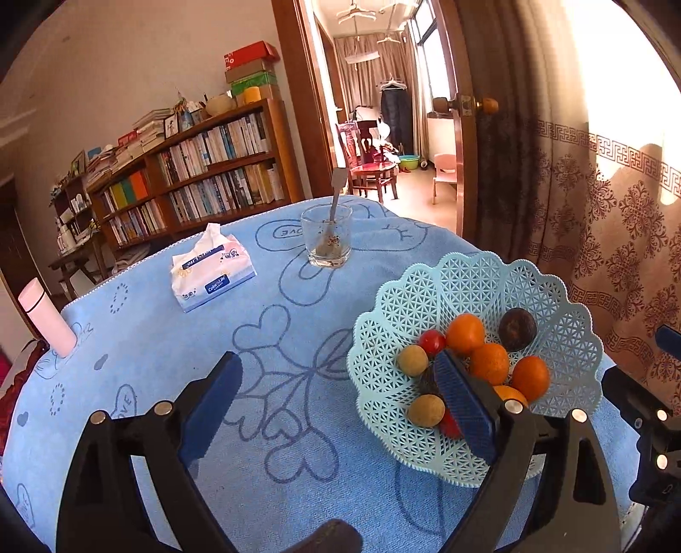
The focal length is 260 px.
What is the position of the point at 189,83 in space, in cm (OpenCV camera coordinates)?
(-78.3, -104.4, 91.8)

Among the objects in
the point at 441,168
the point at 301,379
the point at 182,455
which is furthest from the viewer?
the point at 441,168

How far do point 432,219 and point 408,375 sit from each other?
2.304m

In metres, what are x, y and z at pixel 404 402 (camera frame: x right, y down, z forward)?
(0.054, 0.098, 0.191)

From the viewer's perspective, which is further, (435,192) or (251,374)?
(435,192)

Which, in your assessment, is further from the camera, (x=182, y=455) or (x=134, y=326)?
(x=134, y=326)

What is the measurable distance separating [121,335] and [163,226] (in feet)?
4.673

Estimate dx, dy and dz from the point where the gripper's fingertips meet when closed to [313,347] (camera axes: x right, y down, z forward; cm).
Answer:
(-2.4, 3.4, 13.2)

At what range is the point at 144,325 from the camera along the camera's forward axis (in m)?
0.325

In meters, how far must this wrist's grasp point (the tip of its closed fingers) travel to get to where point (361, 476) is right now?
0.115

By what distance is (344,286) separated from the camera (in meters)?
0.330

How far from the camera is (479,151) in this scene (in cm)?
80.0

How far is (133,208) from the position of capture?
135.3cm

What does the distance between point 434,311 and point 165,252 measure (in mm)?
499

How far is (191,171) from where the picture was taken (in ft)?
3.930

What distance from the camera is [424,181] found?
10.759ft

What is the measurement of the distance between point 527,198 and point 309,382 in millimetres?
985

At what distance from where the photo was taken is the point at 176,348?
0.282 meters

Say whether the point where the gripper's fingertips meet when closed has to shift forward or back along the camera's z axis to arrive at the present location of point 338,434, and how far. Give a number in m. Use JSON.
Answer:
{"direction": "forward", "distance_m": 0.054}

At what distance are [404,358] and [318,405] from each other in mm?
85

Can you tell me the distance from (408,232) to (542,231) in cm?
60.9

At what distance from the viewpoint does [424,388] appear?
192 mm

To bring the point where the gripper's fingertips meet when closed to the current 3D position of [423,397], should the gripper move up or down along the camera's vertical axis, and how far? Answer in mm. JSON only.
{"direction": "down", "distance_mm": 52}

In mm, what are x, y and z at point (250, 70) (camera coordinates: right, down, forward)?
(-413, -989, 888)

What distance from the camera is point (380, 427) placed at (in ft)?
0.499

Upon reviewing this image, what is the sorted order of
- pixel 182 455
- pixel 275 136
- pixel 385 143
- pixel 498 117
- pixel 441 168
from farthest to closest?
pixel 385 143
pixel 441 168
pixel 275 136
pixel 498 117
pixel 182 455
